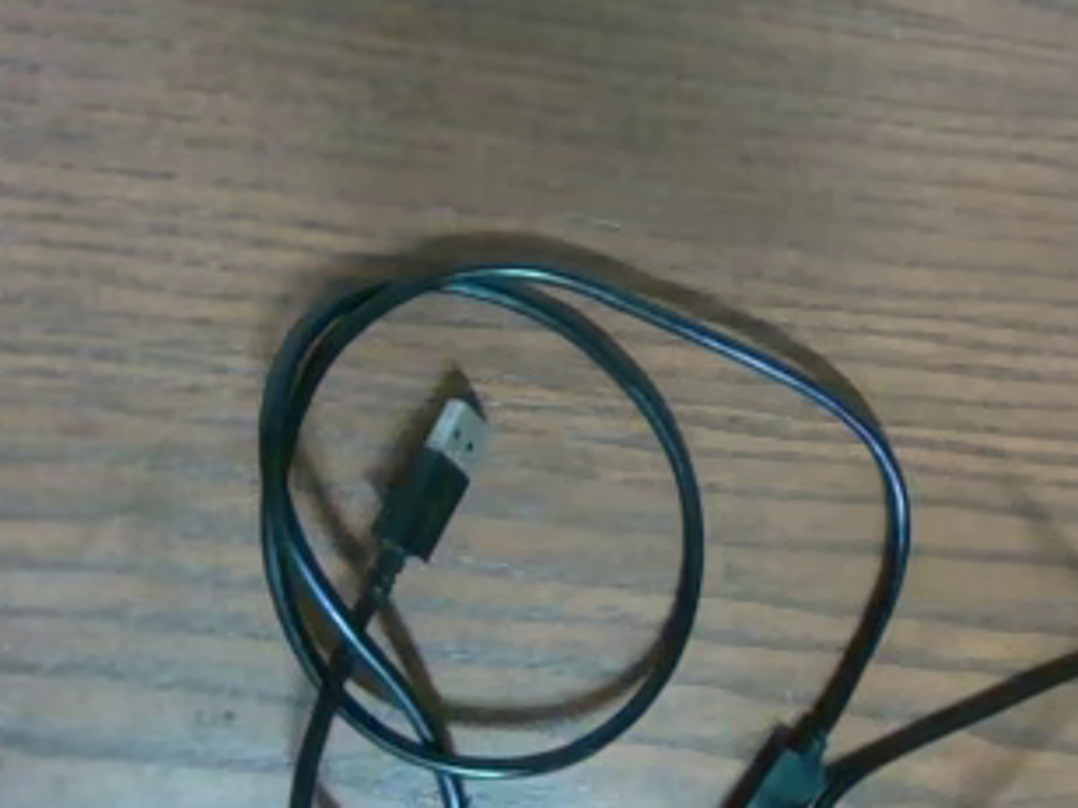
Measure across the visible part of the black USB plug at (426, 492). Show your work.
Physical size ≈ 3.5 cm
Edge pixels: (395, 550), (475, 406)
Size in pixels = √((475 - 395)² + (550 - 406)²) = 165 px
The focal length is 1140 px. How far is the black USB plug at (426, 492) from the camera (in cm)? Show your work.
Distance = focal length × physical size / size in pixels = 1140 × 3.5 / 165 = 24.2 cm
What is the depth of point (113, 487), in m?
0.23
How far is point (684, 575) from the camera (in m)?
0.26
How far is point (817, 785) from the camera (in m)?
0.27
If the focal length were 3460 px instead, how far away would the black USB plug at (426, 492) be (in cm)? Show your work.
Distance = focal length × physical size / size in pixels = 3460 × 3.5 / 165 = 73.4 cm
